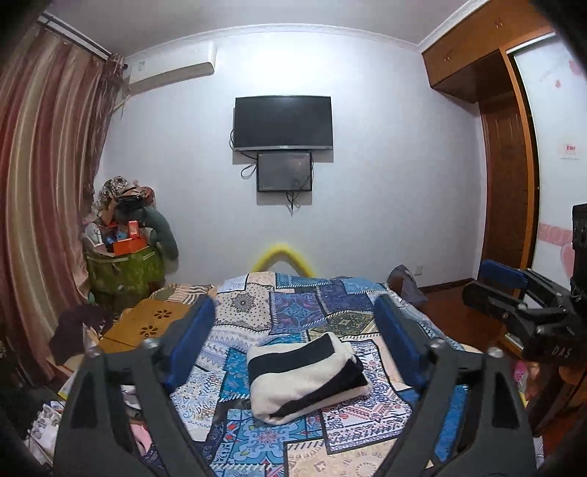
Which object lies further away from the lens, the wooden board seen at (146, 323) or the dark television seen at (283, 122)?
It's the dark television.
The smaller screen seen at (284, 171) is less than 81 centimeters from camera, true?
nope
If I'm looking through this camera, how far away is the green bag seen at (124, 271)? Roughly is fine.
Depth: 123 centimeters.
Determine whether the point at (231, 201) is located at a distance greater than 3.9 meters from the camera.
nope
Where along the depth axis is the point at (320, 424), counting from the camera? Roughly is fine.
Around 29 centimeters.
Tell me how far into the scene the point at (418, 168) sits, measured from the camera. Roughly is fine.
Roughly 172 centimeters from the viewpoint.
